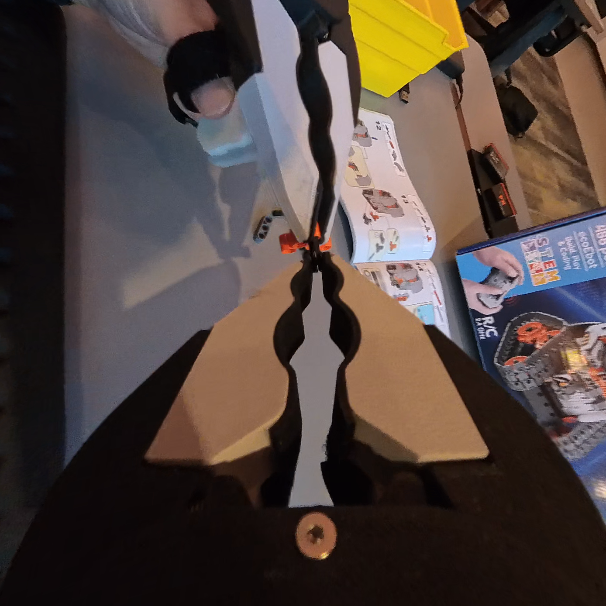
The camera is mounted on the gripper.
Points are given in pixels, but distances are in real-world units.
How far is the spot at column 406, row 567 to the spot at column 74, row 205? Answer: 24 cm
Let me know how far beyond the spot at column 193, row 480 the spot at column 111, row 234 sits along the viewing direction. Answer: 16 cm
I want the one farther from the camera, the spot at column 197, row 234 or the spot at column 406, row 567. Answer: the spot at column 197, row 234
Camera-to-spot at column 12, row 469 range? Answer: 16 cm
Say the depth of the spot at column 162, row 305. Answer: 23 cm
